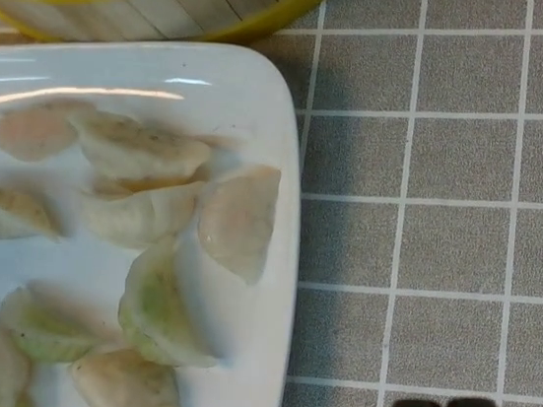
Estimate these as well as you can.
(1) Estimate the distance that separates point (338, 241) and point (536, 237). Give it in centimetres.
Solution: Around 9 centimetres, point to point.
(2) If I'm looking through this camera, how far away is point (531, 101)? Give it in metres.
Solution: Close to 0.38 metres.
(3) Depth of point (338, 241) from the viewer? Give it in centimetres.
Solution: Roughly 39 centimetres.
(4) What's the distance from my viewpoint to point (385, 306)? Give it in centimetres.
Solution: Close to 37 centimetres.
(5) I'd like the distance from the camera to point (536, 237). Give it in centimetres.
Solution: I'd estimate 36 centimetres.
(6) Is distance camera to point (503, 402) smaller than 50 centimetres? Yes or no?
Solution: Yes.
